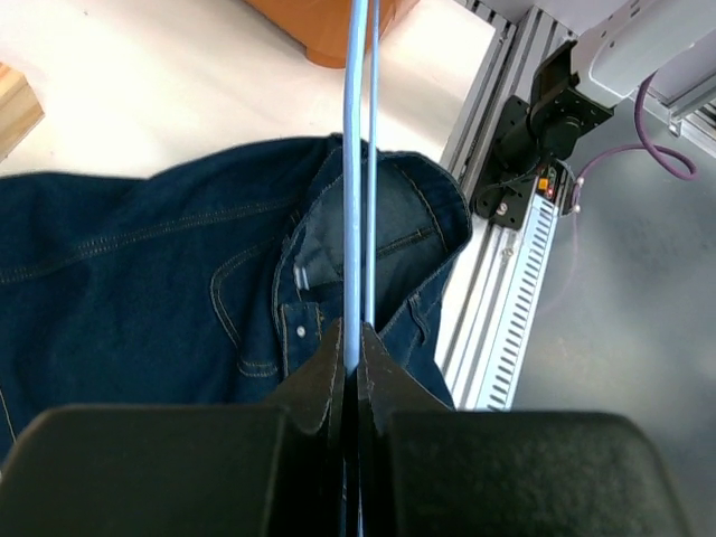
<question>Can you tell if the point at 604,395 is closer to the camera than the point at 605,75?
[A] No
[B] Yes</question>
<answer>[A]</answer>
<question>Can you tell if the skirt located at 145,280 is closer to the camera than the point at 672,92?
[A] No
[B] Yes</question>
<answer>[B]</answer>
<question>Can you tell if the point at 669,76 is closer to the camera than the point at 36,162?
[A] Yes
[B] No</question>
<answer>[B]</answer>
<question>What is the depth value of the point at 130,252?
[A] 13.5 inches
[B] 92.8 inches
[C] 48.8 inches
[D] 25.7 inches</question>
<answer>[A]</answer>
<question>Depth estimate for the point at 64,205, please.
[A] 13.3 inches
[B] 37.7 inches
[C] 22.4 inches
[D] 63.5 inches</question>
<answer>[A]</answer>
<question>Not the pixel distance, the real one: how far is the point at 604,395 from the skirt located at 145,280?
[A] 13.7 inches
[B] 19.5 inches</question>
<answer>[B]</answer>
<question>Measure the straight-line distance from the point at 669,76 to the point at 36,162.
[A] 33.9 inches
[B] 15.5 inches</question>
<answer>[A]</answer>
